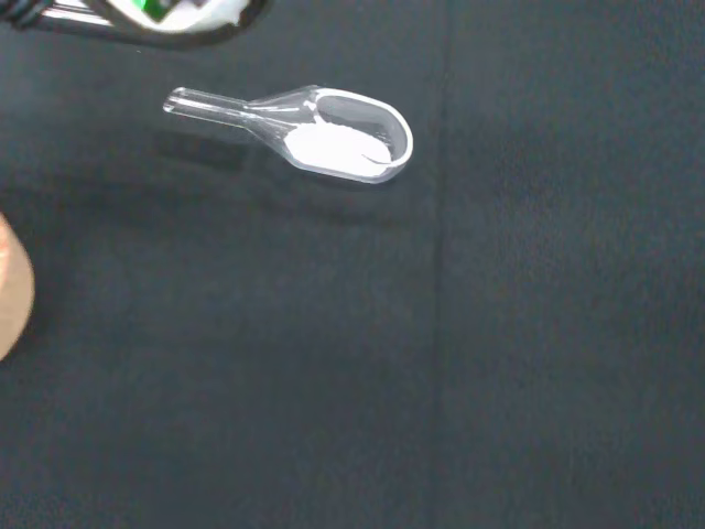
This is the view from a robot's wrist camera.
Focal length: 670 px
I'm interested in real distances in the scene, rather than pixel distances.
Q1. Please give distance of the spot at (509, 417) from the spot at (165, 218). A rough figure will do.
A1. 16 cm

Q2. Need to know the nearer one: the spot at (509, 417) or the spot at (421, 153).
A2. The spot at (509, 417)

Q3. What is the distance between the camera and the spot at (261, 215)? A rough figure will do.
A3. 28 cm

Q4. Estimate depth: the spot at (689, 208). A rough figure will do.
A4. 31 cm

